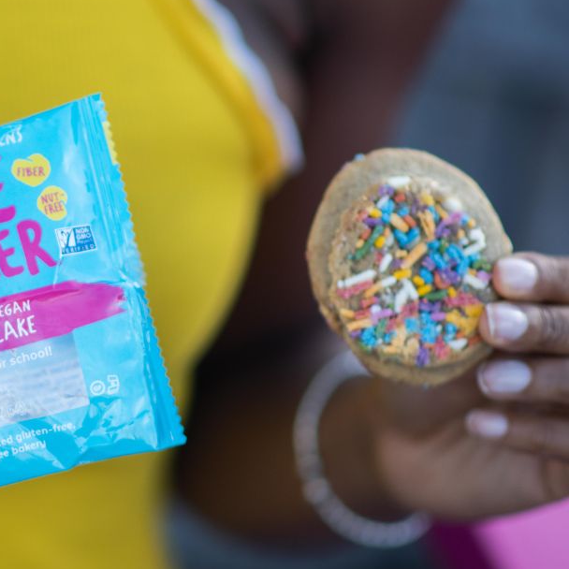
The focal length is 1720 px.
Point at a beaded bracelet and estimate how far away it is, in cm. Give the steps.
Location: (318, 477)
Edges: (311, 382), (373, 547)
Apparent size = sqrt((373 - 311)^2 + (547 - 382)^2) = 176 px
True size ≈ 6.6 cm
Distance from the camera = focal length * true size / apparent size = 1720 * 6.6 / 176 = 64.5 cm
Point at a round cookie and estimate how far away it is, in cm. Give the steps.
Location: (405, 264)
Edges: (387, 151), (426, 383)
Apparent size = sqrt((426 - 387)^2 + (383 - 151)^2) = 235 px
True size ≈ 6.8 cm
Distance from the camera = focal length * true size / apparent size = 1720 * 6.8 / 235 = 49.8 cm
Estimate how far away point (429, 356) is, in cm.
50.2
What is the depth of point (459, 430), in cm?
55.1
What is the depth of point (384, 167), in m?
0.50
